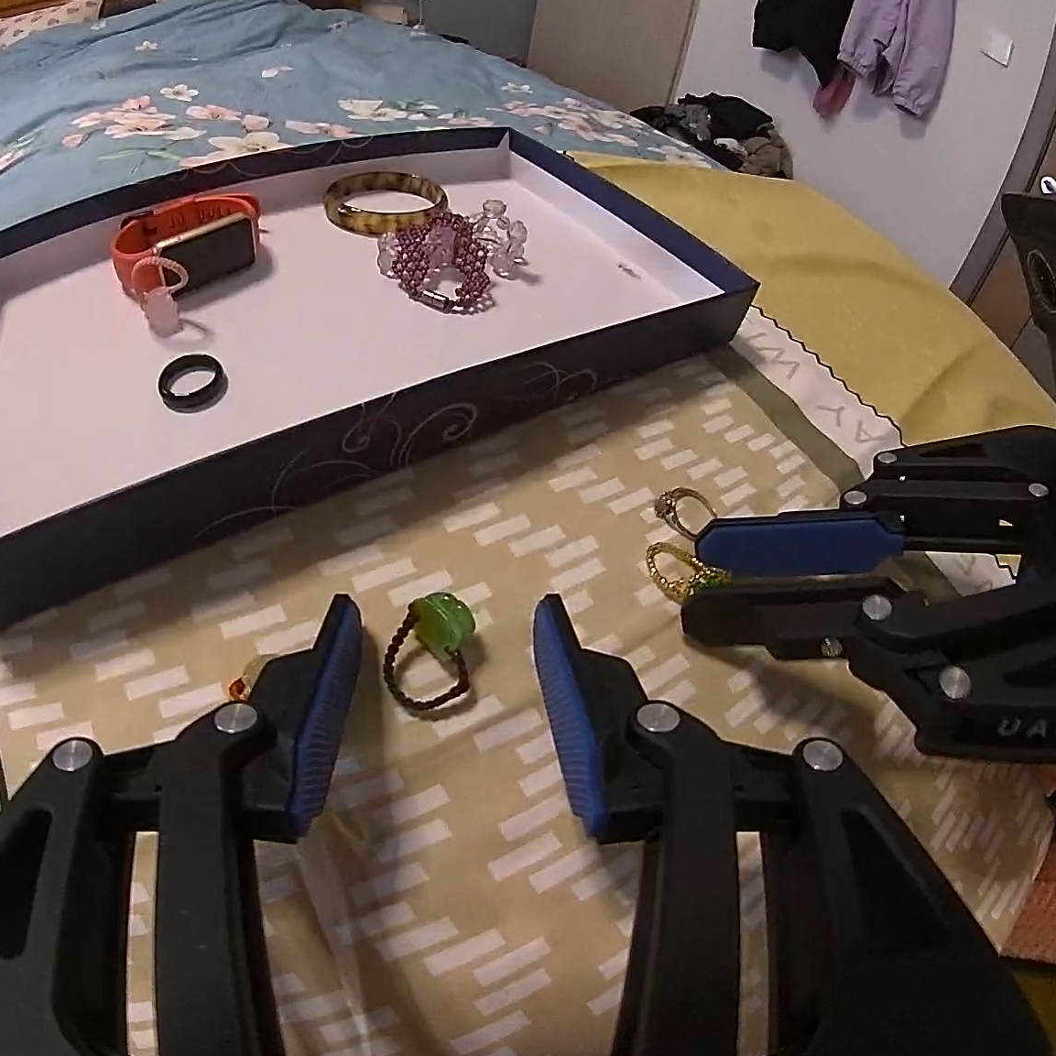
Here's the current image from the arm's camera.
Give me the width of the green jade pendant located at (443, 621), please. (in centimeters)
1.4 cm
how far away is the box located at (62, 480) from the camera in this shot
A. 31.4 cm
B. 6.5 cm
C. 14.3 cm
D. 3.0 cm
C.
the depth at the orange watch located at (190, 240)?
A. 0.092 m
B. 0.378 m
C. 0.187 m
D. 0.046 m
C.
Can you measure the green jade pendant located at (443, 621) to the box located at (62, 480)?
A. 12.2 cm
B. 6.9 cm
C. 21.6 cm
A.
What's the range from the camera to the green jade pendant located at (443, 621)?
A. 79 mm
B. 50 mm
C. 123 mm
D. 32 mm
C.
